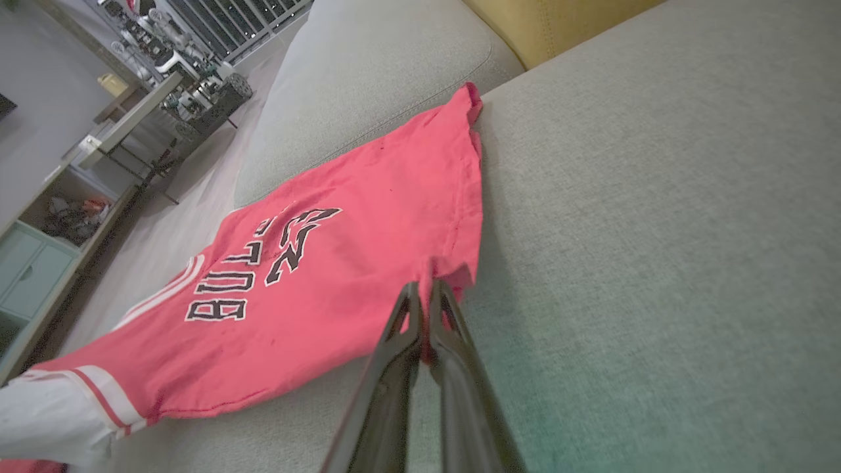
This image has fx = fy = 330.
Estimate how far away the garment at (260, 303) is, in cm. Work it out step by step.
Real span: about 31.1 cm
Endpoints: (89, 398), (480, 183)
Apparent span = sqrt((480 - 89)^2 + (398 - 183)^2) = 446 px
Depth = focal length * real span / apparent span = 330 * 31.1 / 446 = 23.0 cm
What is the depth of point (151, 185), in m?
2.507
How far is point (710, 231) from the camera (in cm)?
15.6
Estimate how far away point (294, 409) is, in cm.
20.9
